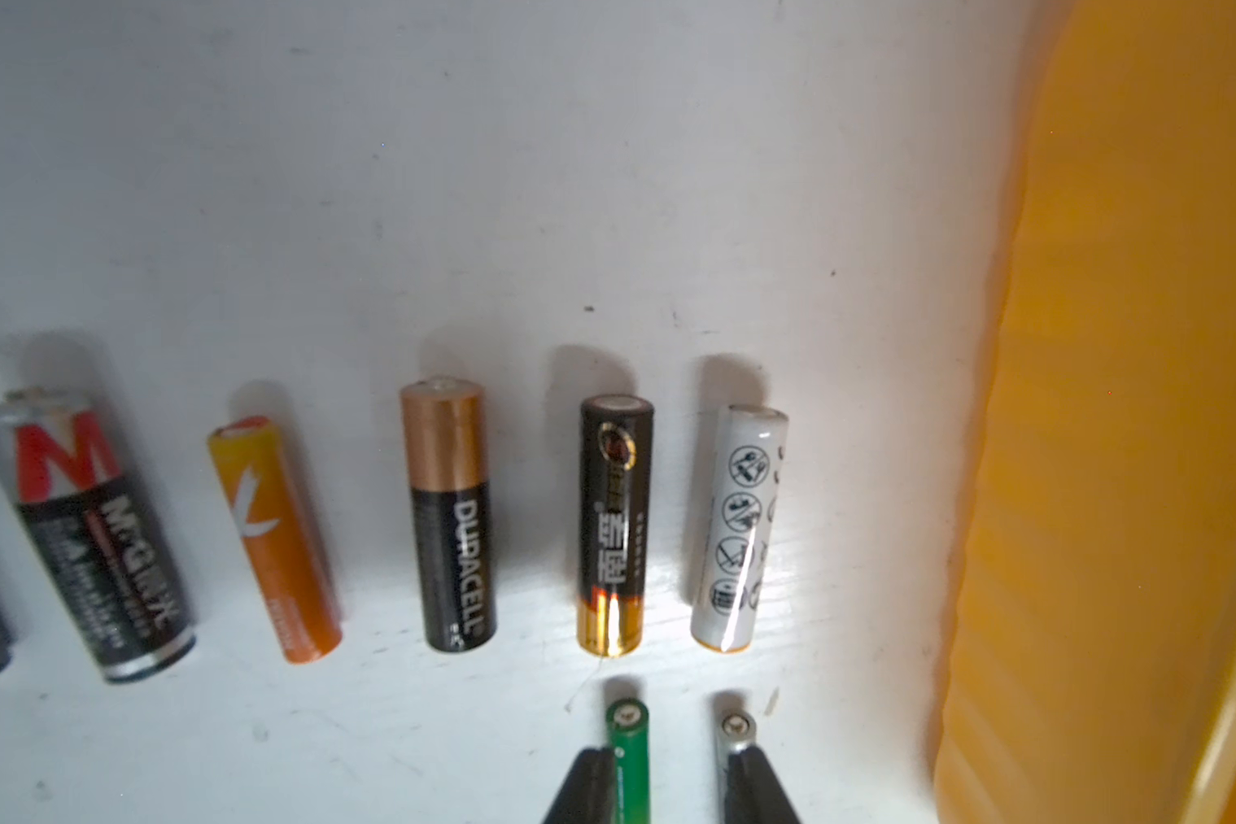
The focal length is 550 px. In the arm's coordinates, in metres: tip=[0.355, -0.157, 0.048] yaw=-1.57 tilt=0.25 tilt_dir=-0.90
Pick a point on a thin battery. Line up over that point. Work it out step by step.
Thin battery: pixel (613, 416)
Spot straight below the gripper: (646, 643)
Error right in the image: about -0.007 m
Error up in the image: about 0.054 m
Image right, in the arm's axes = (cos(yaw), sin(yaw)) = (cos(-1.57), sin(-1.57)) = (0.001, -1.000)
Image up, in the arm's axes = (-sin(yaw), cos(yaw)) = (1.000, 0.001)
Move = error right * image right + error up * image up = -0.007 * (0.001, -1.000) + 0.054 * (1.000, 0.001) = (0.054, 0.007) m
Target = tip + move = (0.355, -0.157) + (0.054, 0.007) = (0.409, -0.150) m
Distance to move = sqrt(0.054^2 + 0.007^2) = 0.054 m
Lined up to begin with (within 0.02 m)? 0.054 >= 0.02, so no
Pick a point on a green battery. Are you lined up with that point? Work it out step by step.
Green battery: pixel (625, 715)
Spot straight below the gripper: (646, 643)
Error right in the image: about -0.006 m
Error up in the image: about -0.014 m
Image right, in the arm's axes = (cos(yaw), sin(yaw)) = (cos(-1.57), sin(-1.57)) = (0.001, -1.000)
Image up, in the arm's axes = (-sin(yaw), cos(yaw)) = (1.000, 0.001)
Move = error right * image right + error up * image up = -0.006 * (0.001, -1.000) + (-0.014) * (1.000, 0.001) = (-0.014, 0.006) m
Target = tip + move = (0.355, -0.157) + (-0.014, 0.006) = (0.341, -0.151) m
Distance to move = sqrt((-0.014)^2 + 0.006^2) = 0.015 m
Lined up (within 0.02 m)? 0.015 < 0.02, so yes
